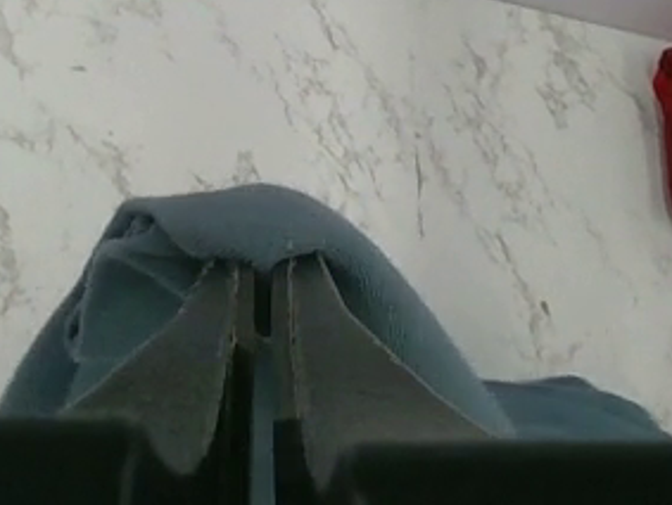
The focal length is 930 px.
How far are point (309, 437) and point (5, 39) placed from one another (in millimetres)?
713

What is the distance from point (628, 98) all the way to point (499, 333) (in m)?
0.310

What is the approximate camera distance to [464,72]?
2.844 feet

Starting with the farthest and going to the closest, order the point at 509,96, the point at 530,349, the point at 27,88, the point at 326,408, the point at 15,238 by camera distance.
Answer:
the point at 509,96 → the point at 530,349 → the point at 27,88 → the point at 15,238 → the point at 326,408

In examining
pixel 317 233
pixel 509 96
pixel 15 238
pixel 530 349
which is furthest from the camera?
pixel 509 96

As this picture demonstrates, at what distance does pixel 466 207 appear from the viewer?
31.93 inches

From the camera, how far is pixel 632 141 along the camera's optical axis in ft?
2.982

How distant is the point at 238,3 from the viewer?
2.643 ft

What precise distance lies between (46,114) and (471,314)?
37.3 centimetres

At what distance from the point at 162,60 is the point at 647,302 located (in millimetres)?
469

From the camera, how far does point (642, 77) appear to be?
95.0 centimetres

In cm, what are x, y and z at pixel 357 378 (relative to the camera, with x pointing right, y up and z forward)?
(0.2, -1.2, 8.9)

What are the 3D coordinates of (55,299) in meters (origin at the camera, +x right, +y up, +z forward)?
(-0.198, -0.033, 0.655)

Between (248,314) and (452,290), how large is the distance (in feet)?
2.214

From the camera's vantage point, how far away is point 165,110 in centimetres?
74.0

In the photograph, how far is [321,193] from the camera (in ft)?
2.507

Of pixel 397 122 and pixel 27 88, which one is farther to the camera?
pixel 397 122

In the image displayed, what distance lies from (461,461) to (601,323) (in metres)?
0.814

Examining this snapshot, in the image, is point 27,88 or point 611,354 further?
point 611,354

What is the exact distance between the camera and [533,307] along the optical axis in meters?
0.797

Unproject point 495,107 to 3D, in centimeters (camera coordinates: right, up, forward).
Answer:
(14.7, 13.5, 86.3)

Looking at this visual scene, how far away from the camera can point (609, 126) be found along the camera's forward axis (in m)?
0.907
